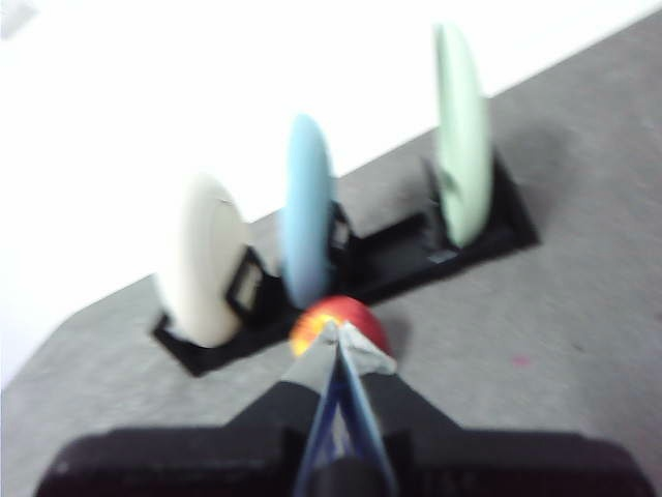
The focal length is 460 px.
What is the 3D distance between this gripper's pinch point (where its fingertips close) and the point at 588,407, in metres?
0.210

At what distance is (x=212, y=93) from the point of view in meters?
0.758

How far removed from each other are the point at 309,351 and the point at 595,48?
726mm

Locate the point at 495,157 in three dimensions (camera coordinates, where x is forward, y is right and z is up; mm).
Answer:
(392, 131, 75)

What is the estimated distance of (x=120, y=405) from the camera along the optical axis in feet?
1.902

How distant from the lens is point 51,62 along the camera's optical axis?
754 millimetres

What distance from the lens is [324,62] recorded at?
718 millimetres

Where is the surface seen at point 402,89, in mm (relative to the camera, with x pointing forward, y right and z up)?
(730, 99, 246)

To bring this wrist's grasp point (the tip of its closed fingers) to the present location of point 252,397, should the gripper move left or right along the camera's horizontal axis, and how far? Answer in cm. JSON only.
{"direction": "left", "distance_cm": 8.3}

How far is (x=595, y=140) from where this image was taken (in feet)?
1.576

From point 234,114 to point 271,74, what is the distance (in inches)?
3.70

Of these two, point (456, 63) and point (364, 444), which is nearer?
point (364, 444)

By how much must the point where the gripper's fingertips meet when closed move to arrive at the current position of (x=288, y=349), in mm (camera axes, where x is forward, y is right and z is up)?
(350, -53, -80)

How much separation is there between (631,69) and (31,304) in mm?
1179

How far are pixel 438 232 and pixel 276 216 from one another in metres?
0.420

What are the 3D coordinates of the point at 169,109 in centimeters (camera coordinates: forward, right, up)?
(77.8, -28.3, 22.9)

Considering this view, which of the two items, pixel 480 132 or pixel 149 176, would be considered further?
pixel 149 176

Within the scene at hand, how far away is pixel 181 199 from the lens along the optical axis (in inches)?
17.13

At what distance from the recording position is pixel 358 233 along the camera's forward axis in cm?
60.7

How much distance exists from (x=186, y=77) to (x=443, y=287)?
559 millimetres

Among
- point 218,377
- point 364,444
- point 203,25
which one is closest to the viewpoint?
point 364,444

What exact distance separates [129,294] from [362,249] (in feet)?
1.927

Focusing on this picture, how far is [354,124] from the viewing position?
30.13 inches

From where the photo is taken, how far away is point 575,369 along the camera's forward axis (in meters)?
0.294

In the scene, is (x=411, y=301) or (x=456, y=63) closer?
(x=456, y=63)

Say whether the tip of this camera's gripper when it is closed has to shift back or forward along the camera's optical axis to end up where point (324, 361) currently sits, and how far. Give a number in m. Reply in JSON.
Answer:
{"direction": "back", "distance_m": 0.028}

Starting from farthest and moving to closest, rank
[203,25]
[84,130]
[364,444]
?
1. [84,130]
2. [203,25]
3. [364,444]
